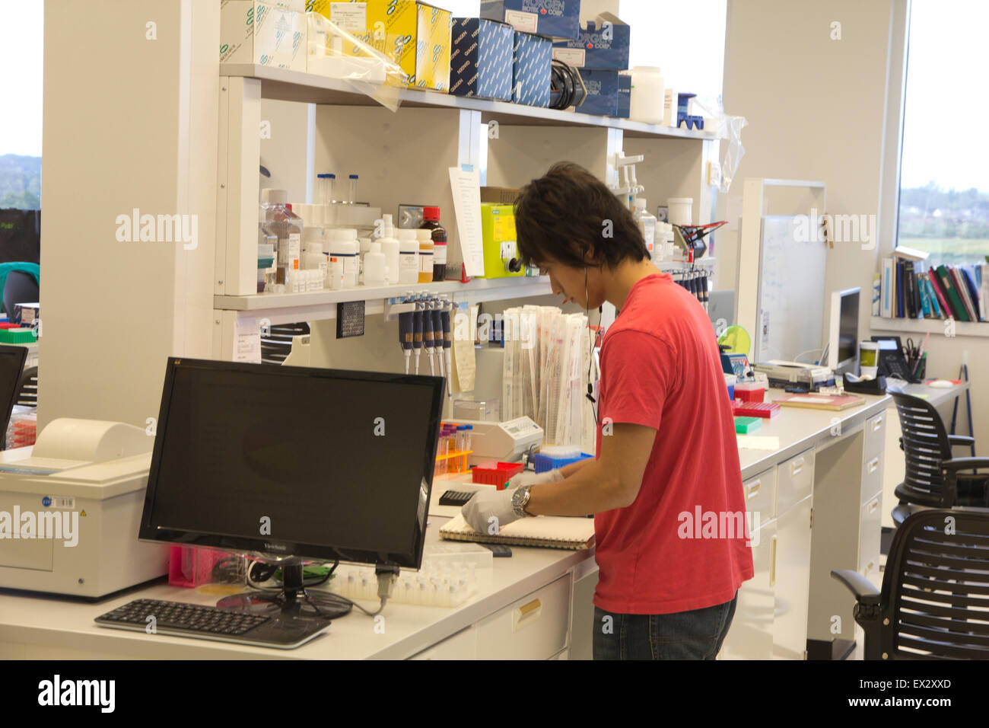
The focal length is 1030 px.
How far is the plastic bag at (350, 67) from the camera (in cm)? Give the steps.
Opposite edges: (307, 39), (406, 85)
Actual span ~ 24.6 cm
Apparent span = sqrt((406 - 307)**2 + (85 - 39)**2) = 109 px
Depth = focal length * actual span / apparent span = 1030 * 24.6 / 109 = 232.5 cm
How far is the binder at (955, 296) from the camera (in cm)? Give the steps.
Opposite edges: (942, 265), (963, 320)
Actual span ~ 34.0 cm
Apparent span = sqrt((963 - 942)**2 + (320 - 265)**2) = 59 px
Depth = focal length * actual span / apparent span = 1030 * 34.0 / 59 = 593.6 cm
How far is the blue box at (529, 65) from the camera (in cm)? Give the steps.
Opposite edges: (533, 34), (530, 106)
Actual span ~ 20.8 cm
Apparent span = sqrt((533 - 530)**2 + (106 - 34)**2) = 72 px
Depth = focal length * actual span / apparent span = 1030 * 20.8 / 72 = 297.6 cm
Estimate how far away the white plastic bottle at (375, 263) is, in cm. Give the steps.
Opposite edges: (375, 241), (375, 286)
Actual span ~ 10.5 cm
Apparent span = 286 - 241 = 45 px
Depth = focal length * actual span / apparent span = 1030 * 10.5 / 45 = 240.3 cm
